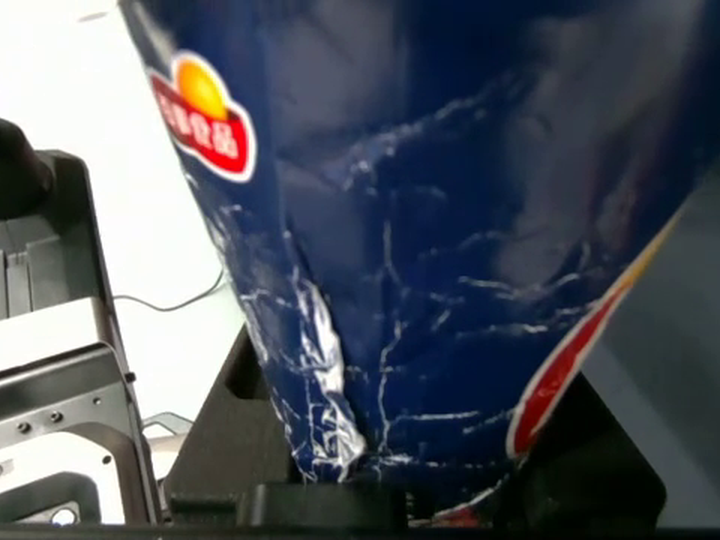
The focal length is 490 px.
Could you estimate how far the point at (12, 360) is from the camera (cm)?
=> 40
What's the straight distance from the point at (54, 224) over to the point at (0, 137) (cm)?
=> 9
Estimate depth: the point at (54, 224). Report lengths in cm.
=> 48
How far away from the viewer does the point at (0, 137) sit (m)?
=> 0.43
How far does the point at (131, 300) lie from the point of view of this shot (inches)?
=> 51
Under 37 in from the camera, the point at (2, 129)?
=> Yep
